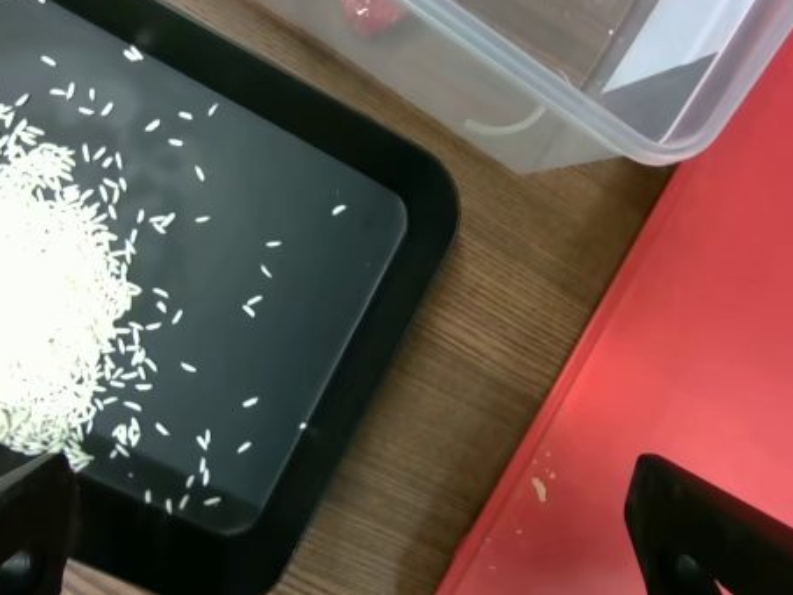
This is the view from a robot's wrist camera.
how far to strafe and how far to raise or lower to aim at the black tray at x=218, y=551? 0.056 metres to the left, 0.130 metres down.
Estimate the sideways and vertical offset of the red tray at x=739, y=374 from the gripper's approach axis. 0.187 metres to the right, 0.090 metres down.
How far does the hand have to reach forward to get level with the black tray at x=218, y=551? 0.090 metres.
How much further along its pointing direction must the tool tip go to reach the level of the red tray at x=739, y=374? 0.158 metres.
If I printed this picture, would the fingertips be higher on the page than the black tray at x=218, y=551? Yes.
